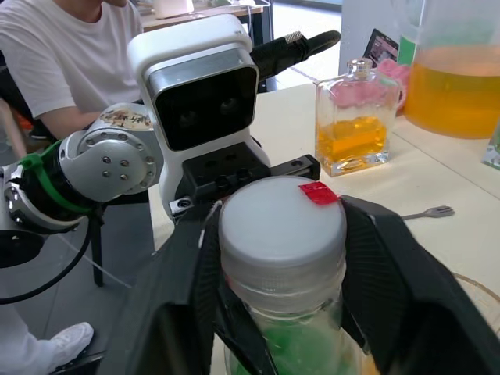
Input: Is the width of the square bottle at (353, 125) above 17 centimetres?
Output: no
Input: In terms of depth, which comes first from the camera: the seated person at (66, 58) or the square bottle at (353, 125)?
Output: the square bottle
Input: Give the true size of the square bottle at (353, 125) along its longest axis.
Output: about 14.4 centimetres
